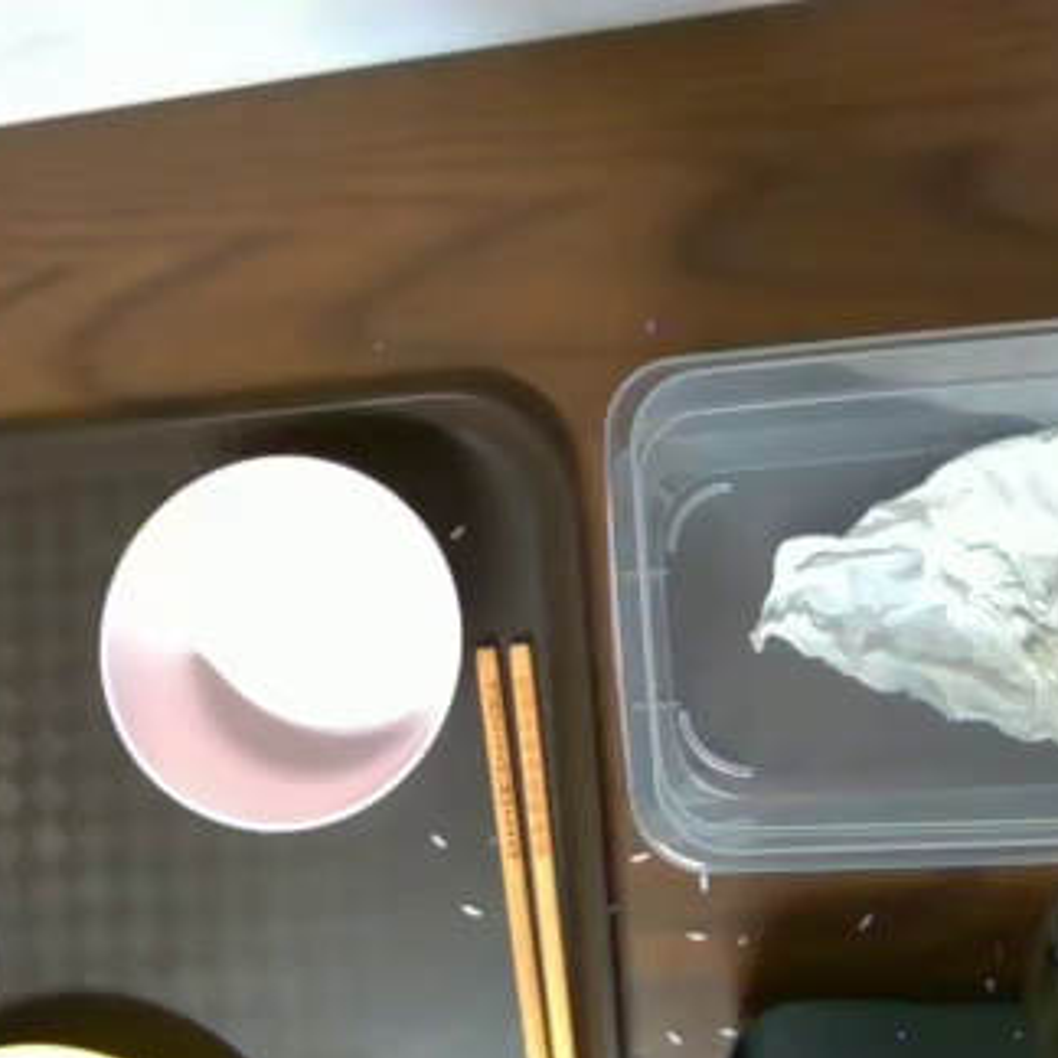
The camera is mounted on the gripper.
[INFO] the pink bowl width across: 12.2 cm
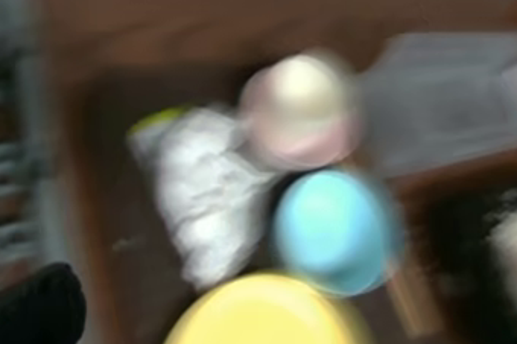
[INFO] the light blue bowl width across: 12.6 cm
